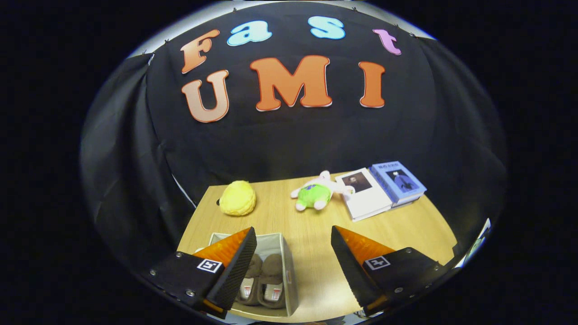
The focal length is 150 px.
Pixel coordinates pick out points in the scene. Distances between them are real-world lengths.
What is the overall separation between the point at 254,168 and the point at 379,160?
2.500ft

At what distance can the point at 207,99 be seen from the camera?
585mm

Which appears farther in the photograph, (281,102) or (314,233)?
(281,102)

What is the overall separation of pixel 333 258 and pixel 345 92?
0.78 meters

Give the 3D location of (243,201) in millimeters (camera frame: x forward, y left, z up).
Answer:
(527, 186, -141)

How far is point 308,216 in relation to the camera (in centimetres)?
53.4

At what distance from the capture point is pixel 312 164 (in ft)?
2.67

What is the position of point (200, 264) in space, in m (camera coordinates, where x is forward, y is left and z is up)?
(0.063, 0.062, -0.073)

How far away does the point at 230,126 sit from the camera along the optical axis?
67.8cm

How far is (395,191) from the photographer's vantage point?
453 mm

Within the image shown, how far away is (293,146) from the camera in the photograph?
2.468ft

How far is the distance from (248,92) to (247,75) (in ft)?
0.34

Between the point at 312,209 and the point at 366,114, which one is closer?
the point at 312,209

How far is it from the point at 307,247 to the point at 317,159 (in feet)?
1.73

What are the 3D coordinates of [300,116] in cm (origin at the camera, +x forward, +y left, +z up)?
(66.4, -3.6, 28.5)

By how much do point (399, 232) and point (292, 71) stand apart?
0.87 metres

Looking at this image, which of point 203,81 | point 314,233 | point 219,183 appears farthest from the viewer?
point 219,183

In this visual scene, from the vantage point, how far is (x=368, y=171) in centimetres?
67.2

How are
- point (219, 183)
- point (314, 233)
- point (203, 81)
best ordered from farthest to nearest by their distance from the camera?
point (219, 183) → point (203, 81) → point (314, 233)

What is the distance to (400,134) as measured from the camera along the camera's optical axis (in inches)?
28.01

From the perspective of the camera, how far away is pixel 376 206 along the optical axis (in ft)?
1.51

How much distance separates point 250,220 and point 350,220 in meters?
0.38
